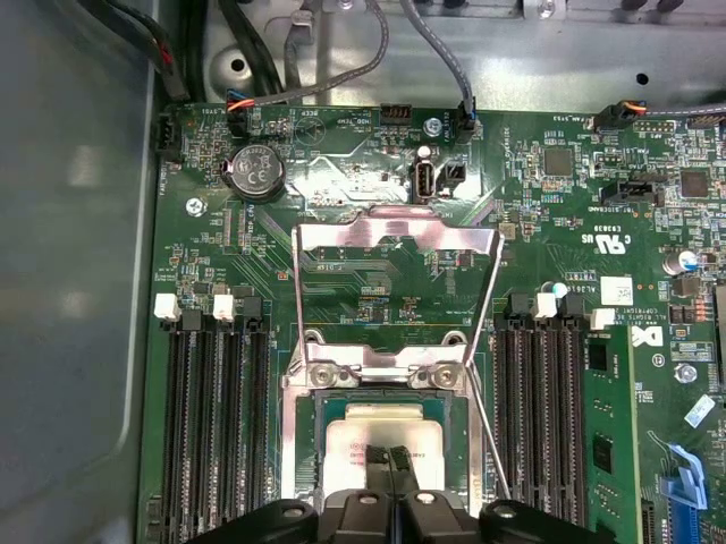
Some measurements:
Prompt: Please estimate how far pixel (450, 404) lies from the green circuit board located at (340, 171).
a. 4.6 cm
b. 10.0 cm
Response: b

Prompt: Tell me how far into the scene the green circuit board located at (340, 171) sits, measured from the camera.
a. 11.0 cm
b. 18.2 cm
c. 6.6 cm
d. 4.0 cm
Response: b

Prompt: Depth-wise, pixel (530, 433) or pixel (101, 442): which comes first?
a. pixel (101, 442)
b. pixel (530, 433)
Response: a

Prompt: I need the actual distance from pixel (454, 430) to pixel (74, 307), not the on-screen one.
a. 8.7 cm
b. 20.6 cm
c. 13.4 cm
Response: c

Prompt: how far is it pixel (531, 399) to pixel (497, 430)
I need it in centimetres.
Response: 1.7 cm

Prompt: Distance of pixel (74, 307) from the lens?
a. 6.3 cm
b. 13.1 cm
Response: b

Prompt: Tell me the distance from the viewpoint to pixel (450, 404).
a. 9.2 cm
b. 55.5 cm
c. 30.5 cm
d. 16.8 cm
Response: d

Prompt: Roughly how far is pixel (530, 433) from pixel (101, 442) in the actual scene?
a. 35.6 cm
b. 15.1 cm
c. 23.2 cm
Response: b

